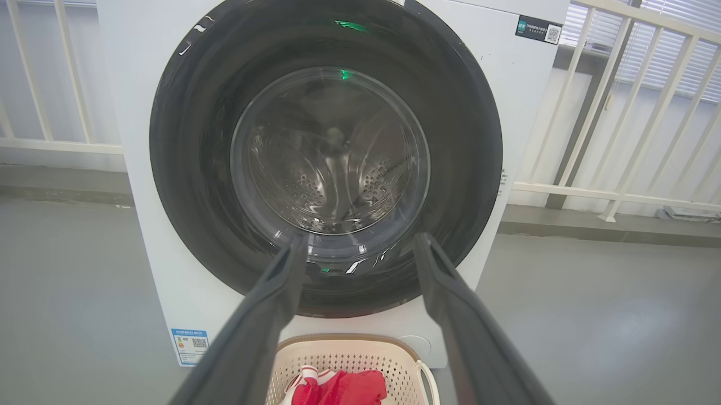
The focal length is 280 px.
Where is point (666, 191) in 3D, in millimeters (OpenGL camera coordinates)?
(1742, 38, -1470)

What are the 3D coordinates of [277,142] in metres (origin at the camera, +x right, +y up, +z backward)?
(-0.127, 0.085, -0.423)

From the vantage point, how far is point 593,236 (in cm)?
142.4

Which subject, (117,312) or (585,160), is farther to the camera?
(585,160)

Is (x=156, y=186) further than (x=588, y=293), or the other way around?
(x=588, y=293)

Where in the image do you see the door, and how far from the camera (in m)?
(462, 146), 0.375 m

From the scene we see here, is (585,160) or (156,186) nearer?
(156,186)

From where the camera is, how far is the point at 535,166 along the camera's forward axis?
4.703ft

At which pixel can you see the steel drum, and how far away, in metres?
(332, 163), 0.446 metres

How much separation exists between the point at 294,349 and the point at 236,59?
0.500 meters

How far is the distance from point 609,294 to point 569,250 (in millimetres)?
336

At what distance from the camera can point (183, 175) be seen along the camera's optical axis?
14.44 inches

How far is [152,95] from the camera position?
0.350 meters

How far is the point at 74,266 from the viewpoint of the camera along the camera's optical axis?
843 mm

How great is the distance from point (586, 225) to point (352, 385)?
157.6 centimetres

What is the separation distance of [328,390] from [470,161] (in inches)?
17.91

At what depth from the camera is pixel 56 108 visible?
1.182 metres

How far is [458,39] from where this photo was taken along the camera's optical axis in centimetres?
31.6

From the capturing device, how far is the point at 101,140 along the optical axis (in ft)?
4.141
